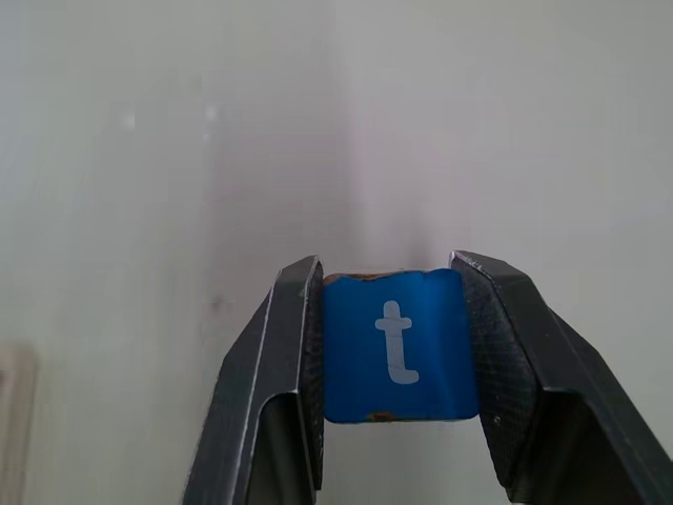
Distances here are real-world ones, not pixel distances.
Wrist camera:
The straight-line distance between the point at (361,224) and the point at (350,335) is 1.9 inches.
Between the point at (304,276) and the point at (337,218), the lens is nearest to the point at (304,276).
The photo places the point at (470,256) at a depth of 3.6 inches.
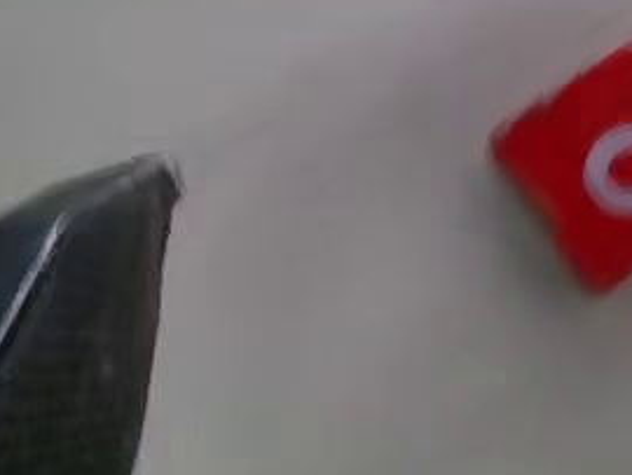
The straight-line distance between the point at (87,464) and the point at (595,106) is 3.9 inches.
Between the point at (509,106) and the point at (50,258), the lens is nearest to the point at (50,258).
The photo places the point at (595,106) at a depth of 5.7 inches.
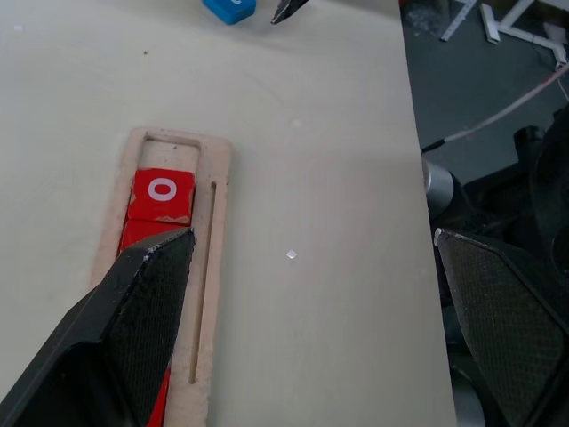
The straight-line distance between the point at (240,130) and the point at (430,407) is 7.7 inches.
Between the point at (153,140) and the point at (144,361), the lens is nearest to the point at (144,361).
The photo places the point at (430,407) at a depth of 7.3 inches.
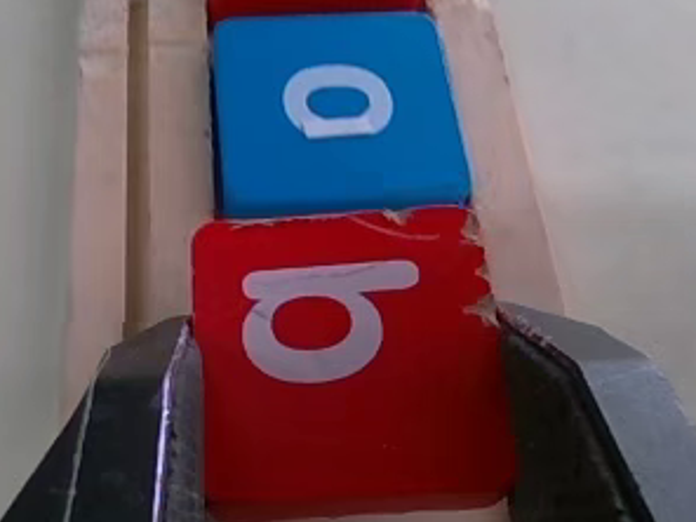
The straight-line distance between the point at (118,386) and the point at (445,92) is 2.6 inches.
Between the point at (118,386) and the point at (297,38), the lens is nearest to the point at (118,386).
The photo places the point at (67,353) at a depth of 4.2 inches.
